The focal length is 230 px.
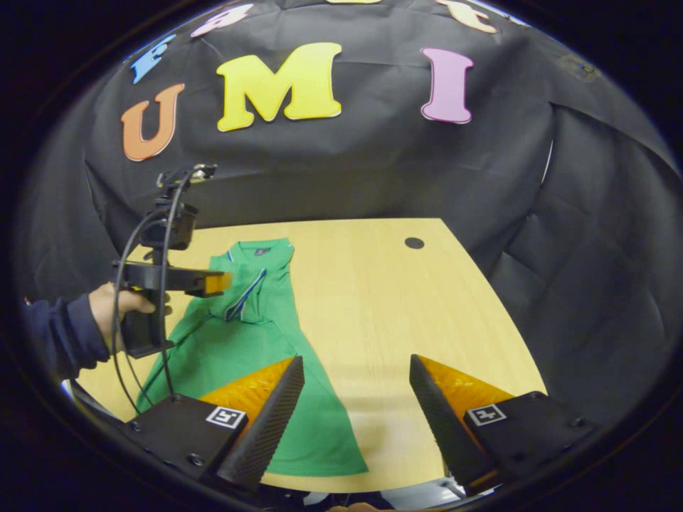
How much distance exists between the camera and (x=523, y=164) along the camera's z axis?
0.534m

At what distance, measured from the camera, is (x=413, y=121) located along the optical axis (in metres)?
0.494

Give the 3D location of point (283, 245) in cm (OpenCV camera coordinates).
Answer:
(-15.3, -3.1, 59.3)

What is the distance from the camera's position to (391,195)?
663mm

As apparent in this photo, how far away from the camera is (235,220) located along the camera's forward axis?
69.3 centimetres

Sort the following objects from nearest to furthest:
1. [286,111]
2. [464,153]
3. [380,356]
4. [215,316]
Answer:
[380,356] → [215,316] → [286,111] → [464,153]

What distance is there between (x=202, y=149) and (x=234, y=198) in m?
0.216

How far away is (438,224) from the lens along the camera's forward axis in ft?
2.272

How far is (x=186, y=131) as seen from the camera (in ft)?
1.533

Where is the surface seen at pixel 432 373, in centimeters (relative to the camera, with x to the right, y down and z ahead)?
(5.2, 7.8, 10.9)

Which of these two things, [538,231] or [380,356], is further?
[538,231]

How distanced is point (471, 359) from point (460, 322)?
3.45 inches

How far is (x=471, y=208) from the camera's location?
0.672 m

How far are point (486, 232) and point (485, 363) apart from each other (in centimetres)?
62.5

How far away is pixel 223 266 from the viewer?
52.8cm

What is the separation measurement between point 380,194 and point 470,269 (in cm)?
35.5

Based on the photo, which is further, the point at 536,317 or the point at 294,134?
the point at 536,317

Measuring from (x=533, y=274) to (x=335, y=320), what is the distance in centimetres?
82.2

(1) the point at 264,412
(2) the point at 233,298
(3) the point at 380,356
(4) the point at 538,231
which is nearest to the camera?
(1) the point at 264,412

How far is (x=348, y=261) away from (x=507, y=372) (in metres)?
0.434

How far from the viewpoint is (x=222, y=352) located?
0.320m

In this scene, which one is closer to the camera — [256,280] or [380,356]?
[380,356]

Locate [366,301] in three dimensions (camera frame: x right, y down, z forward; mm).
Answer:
(47, 99, 428)
